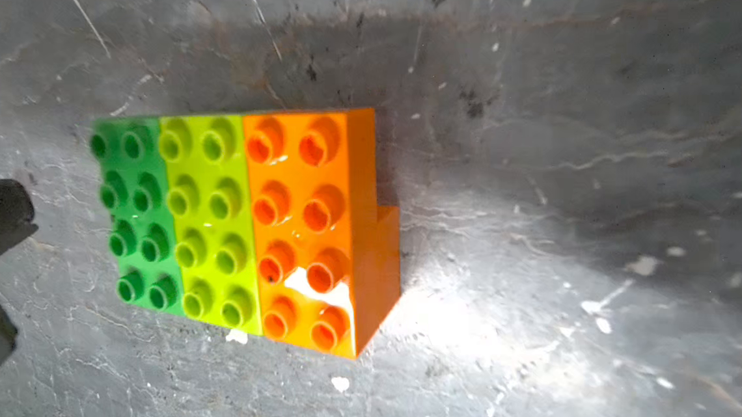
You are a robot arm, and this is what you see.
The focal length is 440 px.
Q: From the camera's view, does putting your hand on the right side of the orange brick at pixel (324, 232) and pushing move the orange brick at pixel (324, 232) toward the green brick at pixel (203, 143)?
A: yes
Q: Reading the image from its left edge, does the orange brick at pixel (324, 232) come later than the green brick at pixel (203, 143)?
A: yes
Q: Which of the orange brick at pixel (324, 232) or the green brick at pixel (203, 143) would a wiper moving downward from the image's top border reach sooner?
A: the green brick
